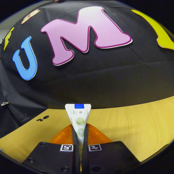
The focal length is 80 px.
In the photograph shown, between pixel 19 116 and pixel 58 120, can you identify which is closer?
pixel 58 120

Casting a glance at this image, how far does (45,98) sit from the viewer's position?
1.701 ft

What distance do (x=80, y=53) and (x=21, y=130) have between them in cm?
69.6

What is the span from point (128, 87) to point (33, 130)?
614mm

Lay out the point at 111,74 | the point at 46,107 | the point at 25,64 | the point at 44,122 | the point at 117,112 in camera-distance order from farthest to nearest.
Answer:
the point at 46,107 > the point at 44,122 > the point at 25,64 > the point at 117,112 > the point at 111,74

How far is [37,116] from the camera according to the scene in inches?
22.09

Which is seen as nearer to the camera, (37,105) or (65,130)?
(65,130)

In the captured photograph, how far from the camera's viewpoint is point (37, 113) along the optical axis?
0.671 m

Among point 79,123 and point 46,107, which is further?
point 46,107

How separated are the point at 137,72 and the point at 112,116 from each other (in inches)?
9.65

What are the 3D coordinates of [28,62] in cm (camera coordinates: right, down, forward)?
(-37.3, -18.5, 37.7)

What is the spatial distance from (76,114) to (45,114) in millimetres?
599

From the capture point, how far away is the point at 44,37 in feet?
0.914

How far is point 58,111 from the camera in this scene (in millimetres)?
560

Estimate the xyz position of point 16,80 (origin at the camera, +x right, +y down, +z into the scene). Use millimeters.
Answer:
(-671, -81, 515)

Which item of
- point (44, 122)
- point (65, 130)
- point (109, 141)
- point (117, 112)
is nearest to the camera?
point (109, 141)

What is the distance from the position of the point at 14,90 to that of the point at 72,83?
0.745m

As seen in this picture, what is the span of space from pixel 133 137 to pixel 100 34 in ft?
1.399

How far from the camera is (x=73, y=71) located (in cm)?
33.9

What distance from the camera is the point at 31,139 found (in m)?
0.250

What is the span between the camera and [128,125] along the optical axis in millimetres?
238

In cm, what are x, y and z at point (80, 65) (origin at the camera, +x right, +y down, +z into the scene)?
(-2.8, -10.2, 31.8)

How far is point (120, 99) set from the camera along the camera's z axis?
0.348 metres
